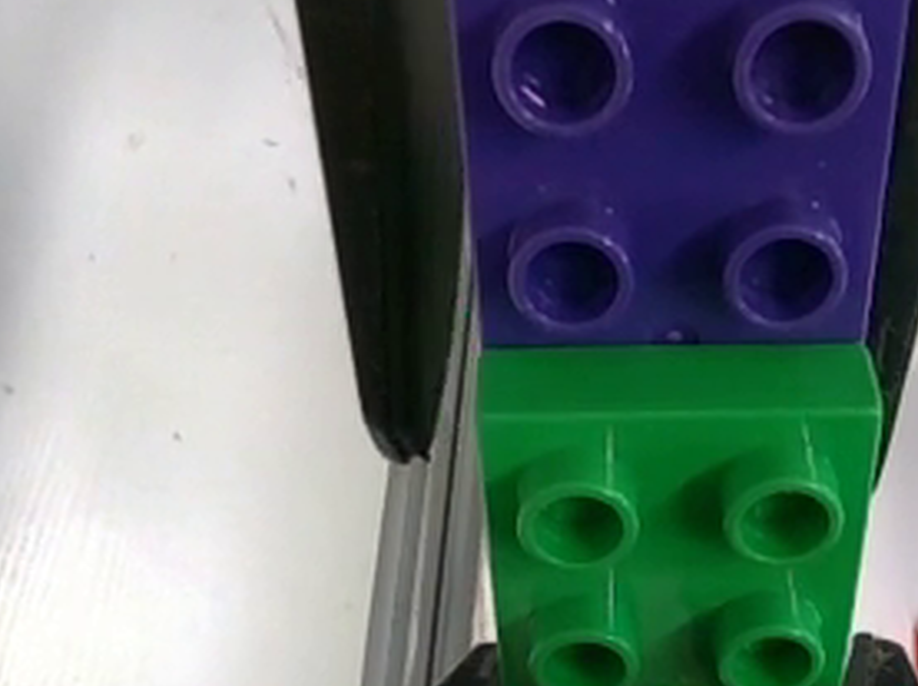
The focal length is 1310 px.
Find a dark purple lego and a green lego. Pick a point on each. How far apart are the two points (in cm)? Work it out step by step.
Dark purple lego: at (674, 57), depth ≈ 9.0 cm
Green lego: at (674, 488), depth ≈ 10.4 cm
Difference across the image ≈ 2.9 cm
Depth difference = 10.4 - 9.0 = 1.4 cm
Total distance = √(difference across the image² + depth difference²) = √(2.9² + 1.4²) = 3.2 cm
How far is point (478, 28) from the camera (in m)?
0.089
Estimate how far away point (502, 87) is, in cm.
8.8
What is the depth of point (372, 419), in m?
0.131
